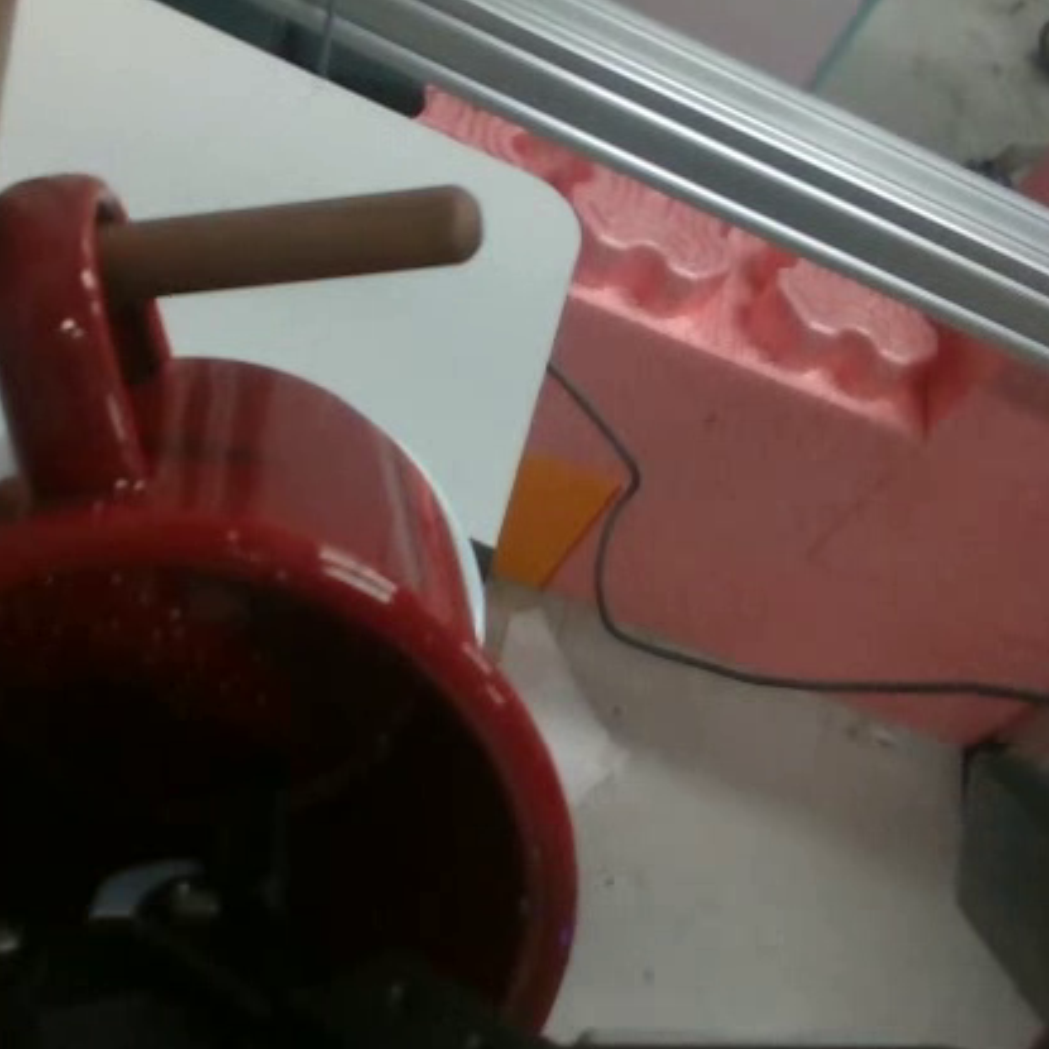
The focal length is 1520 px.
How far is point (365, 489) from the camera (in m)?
0.198
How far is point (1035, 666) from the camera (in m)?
1.183
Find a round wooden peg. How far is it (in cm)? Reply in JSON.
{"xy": [297, 243], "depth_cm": 18.0}
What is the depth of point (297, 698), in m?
0.260
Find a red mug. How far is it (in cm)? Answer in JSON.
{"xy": [145, 751], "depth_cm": 26.3}
